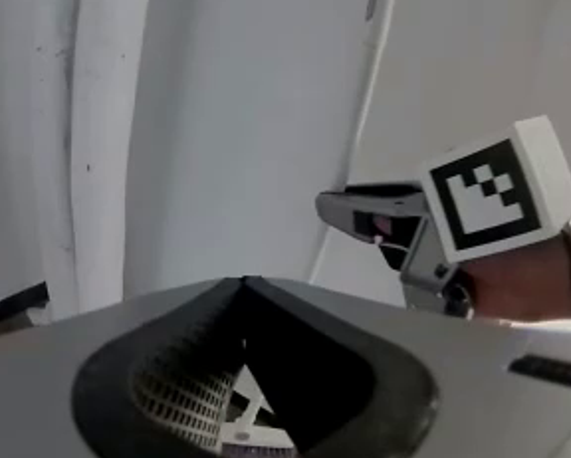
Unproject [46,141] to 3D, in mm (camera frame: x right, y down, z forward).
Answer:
(-400, -121, 395)

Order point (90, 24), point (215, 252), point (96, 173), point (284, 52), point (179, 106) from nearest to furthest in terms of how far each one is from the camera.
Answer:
point (90, 24), point (96, 173), point (284, 52), point (179, 106), point (215, 252)

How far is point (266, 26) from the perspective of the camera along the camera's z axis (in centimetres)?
40.6

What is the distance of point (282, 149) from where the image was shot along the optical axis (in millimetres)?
492

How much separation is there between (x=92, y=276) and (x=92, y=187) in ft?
0.60

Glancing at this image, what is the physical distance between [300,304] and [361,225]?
169 mm

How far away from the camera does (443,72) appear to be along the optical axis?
0.35m

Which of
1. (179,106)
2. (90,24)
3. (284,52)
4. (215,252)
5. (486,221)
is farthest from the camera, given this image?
(215,252)

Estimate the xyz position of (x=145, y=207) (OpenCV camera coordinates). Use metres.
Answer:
(-0.332, -0.039, 0.680)

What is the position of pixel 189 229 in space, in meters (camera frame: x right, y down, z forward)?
(-0.207, 0.006, 0.649)

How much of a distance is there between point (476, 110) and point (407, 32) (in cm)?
14.2

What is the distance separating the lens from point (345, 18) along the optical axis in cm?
36.3

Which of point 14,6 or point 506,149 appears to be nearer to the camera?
point 506,149

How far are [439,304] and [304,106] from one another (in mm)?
341

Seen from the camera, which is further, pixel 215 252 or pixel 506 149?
pixel 215 252

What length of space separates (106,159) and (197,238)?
315 mm

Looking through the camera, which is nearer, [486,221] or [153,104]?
[486,221]

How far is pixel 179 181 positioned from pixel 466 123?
532mm

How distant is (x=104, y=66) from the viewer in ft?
0.95

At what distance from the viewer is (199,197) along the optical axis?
0.60 meters

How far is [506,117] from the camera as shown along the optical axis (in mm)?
351

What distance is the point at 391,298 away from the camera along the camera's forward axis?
1.780ft

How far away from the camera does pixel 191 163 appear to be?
57.7 cm
